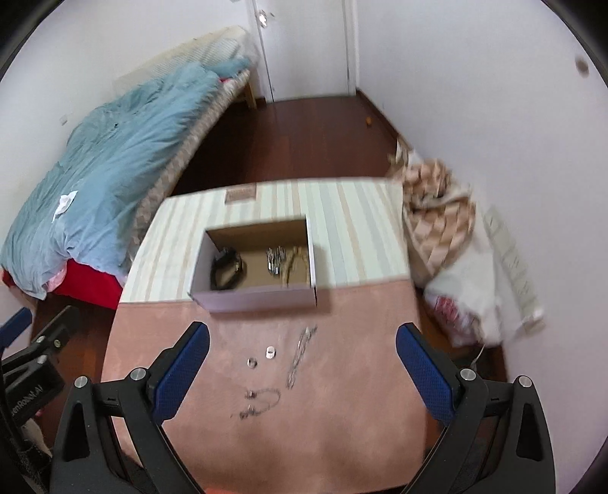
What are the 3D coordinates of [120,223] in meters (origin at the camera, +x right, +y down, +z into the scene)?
(-0.442, -0.084, 0.438)

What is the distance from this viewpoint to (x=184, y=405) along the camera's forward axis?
273mm

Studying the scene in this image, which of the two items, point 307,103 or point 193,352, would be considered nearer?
point 193,352

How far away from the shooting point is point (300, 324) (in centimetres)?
33.5

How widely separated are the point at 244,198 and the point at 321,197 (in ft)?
0.56

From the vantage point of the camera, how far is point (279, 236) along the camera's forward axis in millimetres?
389

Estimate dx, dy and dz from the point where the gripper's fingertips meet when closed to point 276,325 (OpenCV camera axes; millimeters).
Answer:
(-39, 64, 209)

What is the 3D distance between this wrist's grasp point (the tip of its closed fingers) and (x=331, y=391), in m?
0.21

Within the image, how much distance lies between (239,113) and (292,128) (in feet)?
2.61

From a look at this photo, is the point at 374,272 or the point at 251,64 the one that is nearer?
the point at 374,272

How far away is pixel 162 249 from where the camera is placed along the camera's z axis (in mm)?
449

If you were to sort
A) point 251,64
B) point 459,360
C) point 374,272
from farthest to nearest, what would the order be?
point 251,64 > point 459,360 > point 374,272

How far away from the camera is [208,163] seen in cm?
142.9

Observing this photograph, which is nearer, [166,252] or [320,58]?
[166,252]

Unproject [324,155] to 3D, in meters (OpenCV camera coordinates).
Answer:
(0.134, -0.623, 1.323)

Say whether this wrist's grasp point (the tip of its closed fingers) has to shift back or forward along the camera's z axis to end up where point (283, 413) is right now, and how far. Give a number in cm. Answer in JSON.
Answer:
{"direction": "forward", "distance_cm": 13.6}

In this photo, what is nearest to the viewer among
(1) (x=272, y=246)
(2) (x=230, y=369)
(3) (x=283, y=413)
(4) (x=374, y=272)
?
(3) (x=283, y=413)

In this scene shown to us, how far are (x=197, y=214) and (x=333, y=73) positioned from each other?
2.21 meters

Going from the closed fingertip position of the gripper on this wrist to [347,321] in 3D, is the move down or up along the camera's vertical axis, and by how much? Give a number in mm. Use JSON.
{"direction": "down", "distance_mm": 56}

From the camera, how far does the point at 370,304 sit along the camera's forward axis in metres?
0.34

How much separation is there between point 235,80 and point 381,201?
156.3 centimetres

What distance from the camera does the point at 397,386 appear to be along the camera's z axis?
26.7cm

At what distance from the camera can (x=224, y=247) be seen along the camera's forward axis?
1.323 feet

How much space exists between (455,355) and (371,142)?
1.34m

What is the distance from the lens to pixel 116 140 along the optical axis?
630mm

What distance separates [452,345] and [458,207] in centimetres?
47.4

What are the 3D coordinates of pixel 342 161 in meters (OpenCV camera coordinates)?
(0.233, -0.565, 1.277)
